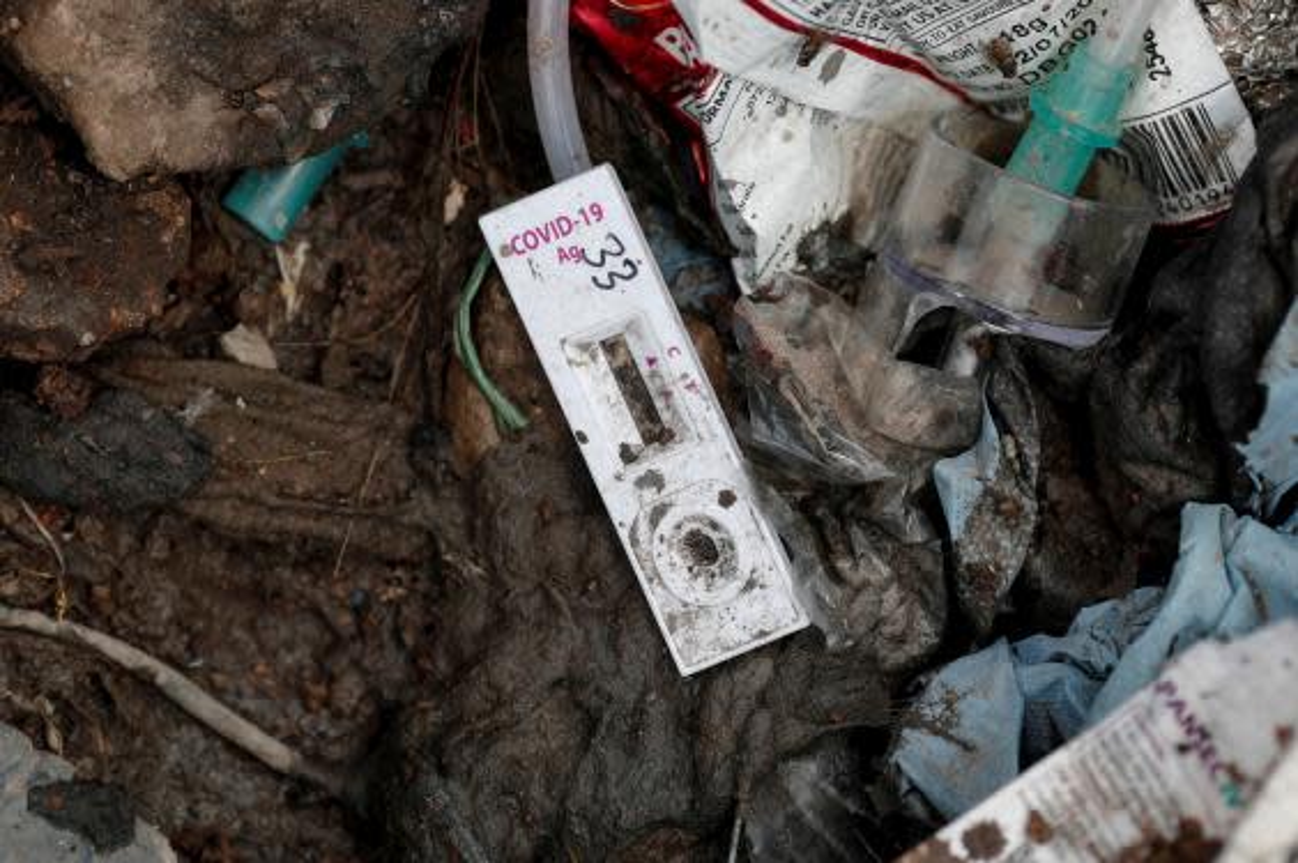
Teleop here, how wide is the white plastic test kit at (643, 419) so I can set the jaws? about 2.0 cm
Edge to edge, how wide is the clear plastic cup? about 3.4 cm
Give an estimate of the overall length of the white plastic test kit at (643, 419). about 7.1 cm
